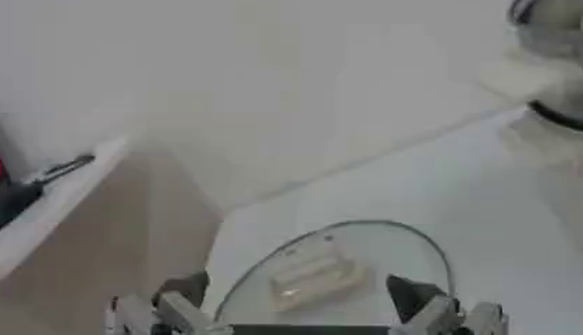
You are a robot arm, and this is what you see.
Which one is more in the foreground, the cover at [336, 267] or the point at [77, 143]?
The cover at [336, 267].

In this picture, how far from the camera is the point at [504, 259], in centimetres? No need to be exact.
About 46 cm.

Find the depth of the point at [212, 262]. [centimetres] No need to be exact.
About 71 cm.

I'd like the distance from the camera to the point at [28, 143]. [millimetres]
About 829 mm.

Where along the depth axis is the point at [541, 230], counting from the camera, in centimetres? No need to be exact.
About 47 cm.

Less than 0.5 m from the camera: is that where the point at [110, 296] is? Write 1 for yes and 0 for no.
0

